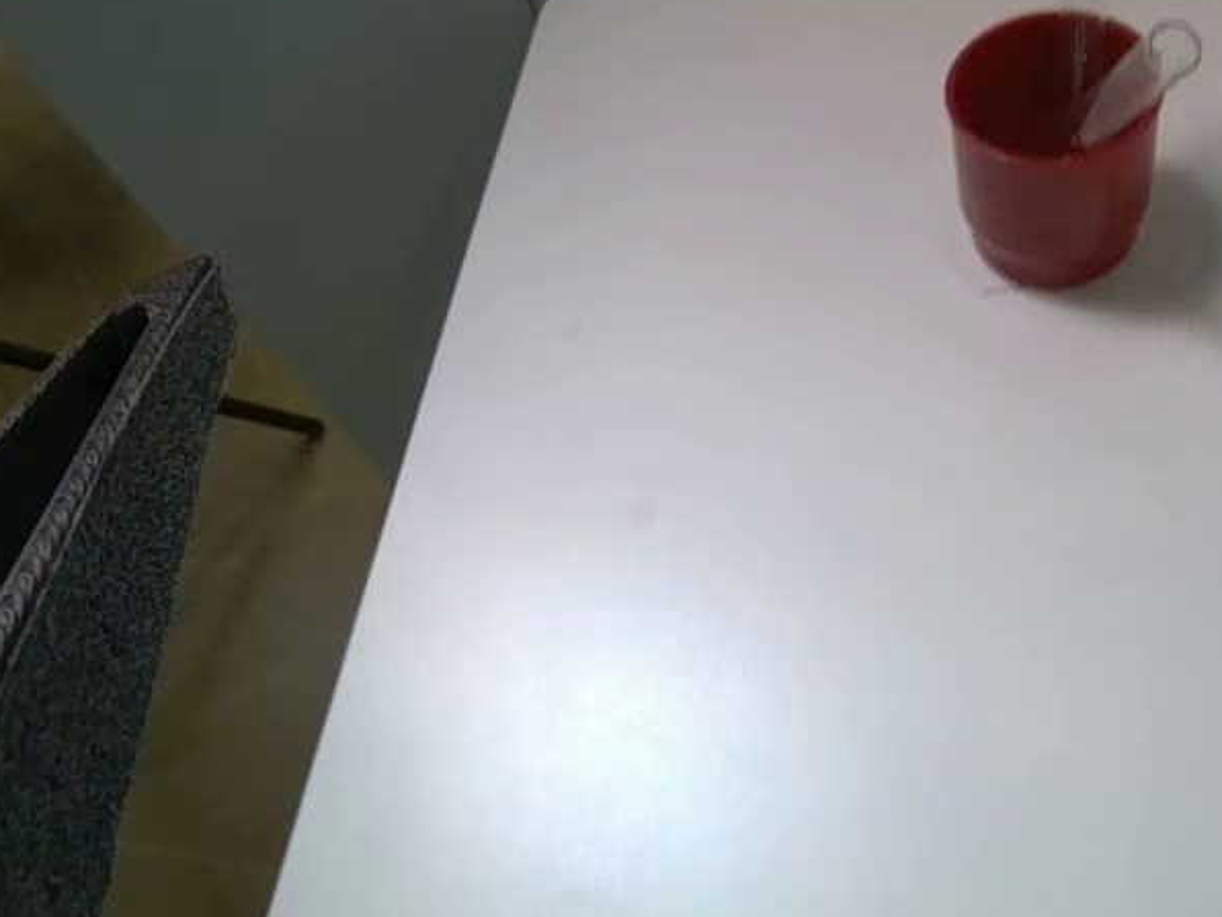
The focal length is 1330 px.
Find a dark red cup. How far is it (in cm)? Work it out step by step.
Position in the image: (1056, 197)
Edges: (1039, 12), (1077, 285)
Size in the image = √((1077 - 1039)² + (285 - 12)²) = 276 px
True size ≈ 11.2 cm
Distance = focal length × true size / size in the image = 1330 × 11.2 / 276 = 54.0 cm
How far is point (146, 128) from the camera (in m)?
0.99
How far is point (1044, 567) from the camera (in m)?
0.50
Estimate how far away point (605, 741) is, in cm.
50.4
